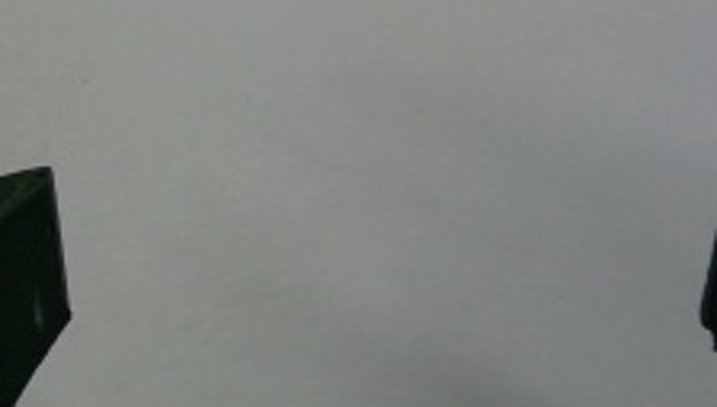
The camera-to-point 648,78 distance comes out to 191 millimetres.
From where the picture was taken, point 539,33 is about 203 millimetres away.
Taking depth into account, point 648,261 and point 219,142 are 107 millimetres apart.
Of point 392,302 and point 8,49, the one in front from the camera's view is point 392,302.
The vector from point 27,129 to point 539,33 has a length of 148 millimetres.
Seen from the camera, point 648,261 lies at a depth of 159 millimetres.
